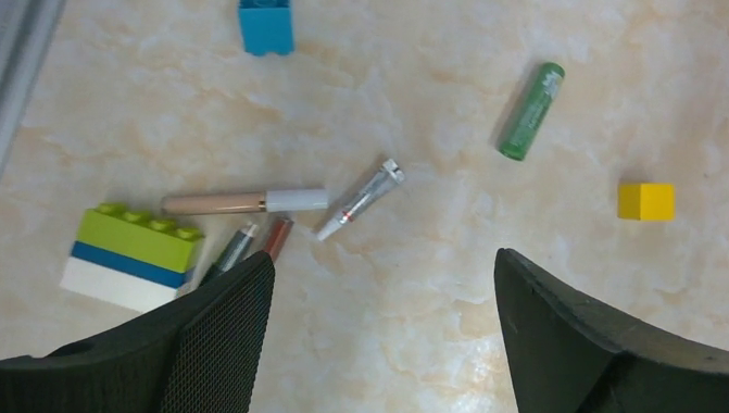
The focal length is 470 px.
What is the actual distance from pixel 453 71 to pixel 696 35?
187mm

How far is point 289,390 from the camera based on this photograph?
320mm

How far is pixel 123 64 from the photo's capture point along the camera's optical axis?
1.001 ft

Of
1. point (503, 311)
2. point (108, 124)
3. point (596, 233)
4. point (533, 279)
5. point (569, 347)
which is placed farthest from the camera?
point (596, 233)

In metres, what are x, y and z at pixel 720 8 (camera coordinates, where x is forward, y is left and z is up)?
(0.332, -0.264, 0.147)

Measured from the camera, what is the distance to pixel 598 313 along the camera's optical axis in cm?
9.2

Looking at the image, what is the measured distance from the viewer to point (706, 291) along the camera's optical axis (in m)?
0.338

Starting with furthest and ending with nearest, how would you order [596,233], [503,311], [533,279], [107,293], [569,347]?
1. [596,233]
2. [107,293]
3. [503,311]
4. [533,279]
5. [569,347]

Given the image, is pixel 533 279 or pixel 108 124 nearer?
pixel 533 279

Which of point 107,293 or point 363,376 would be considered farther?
point 363,376

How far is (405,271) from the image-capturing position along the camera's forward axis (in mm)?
322

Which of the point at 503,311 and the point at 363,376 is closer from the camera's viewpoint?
the point at 503,311

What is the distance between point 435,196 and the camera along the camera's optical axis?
32.2cm

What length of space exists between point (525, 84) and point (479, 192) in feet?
0.273

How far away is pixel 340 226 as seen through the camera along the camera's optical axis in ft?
1.017

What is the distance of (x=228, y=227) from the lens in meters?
0.312

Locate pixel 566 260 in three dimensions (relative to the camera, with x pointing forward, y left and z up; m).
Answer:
(0.330, -0.145, -0.038)

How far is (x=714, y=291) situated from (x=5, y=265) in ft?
1.611

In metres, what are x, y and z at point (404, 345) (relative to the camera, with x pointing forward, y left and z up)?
(0.324, -0.028, -0.095)

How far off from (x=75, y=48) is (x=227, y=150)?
4.51 inches

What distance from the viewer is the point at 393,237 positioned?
321 millimetres

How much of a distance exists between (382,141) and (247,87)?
0.096 metres

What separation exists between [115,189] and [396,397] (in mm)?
232
